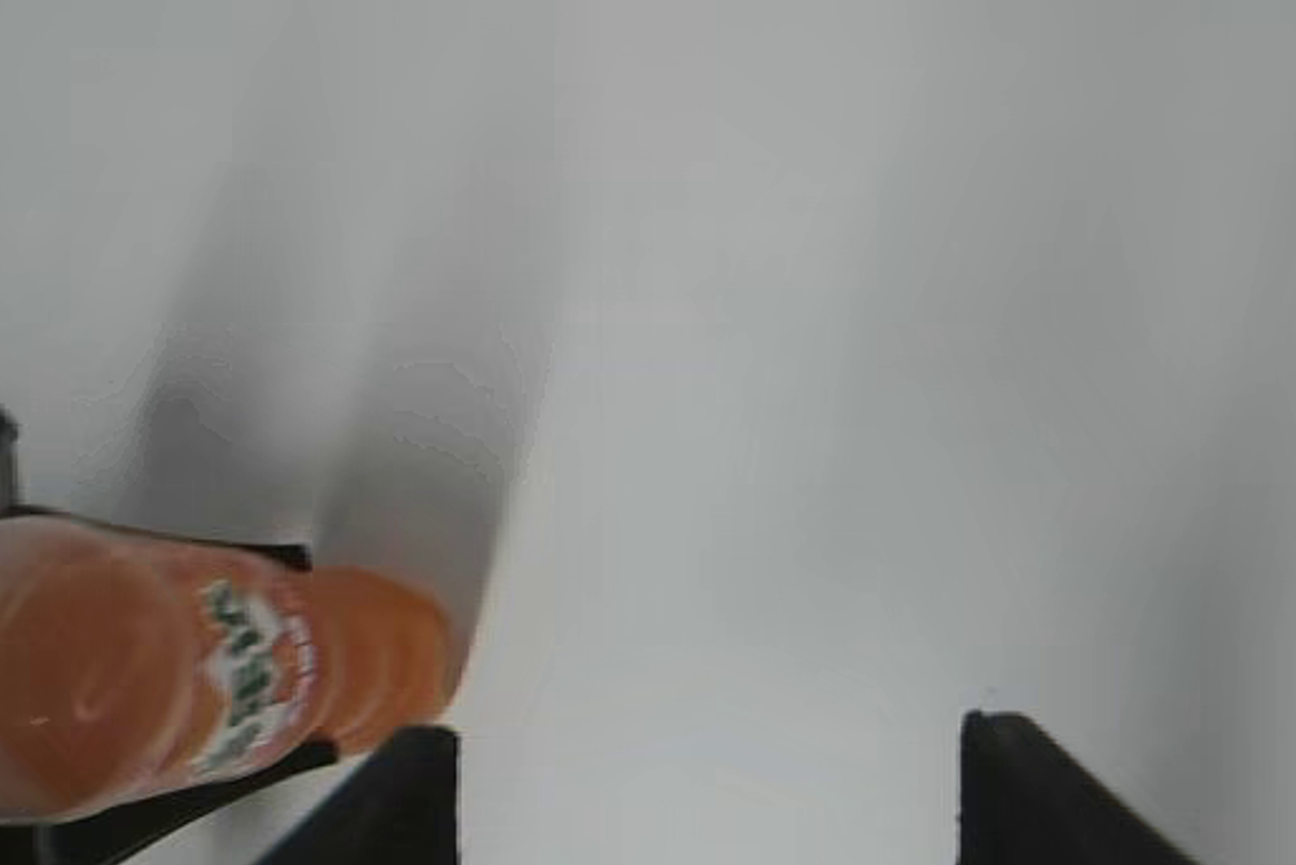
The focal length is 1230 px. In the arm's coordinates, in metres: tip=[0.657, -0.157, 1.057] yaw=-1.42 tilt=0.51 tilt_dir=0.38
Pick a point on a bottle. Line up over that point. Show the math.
Bottle: at (139, 669)
Spot straight below the gripper: (802, 701)
Error right in the image ≈ -0.117 m
Error up in the image ≈ 0.014 m
Image right, in the arm's axes = (cos(yaw), sin(yaw)) = (cos(-1.42), sin(-1.42)) = (0.150, -0.989)
Image up, in the arm's axes = (-sin(yaw), cos(yaw)) = (0.989, 0.150)
Move = error right * image right + error up * image up = -0.117 * (0.150, -0.989) + 0.014 * (0.989, 0.150) = (-0.004, 0.118) m
New position = tip + move = (0.657, -0.157) + (-0.004, 0.118) = (0.653, -0.039) m
Distance to move = sqrt((-0.004)^2 + 0.118^2) = 0.118 m
Lined up before the move (within 0.02 m)? 0.118 >= 0.02, so no
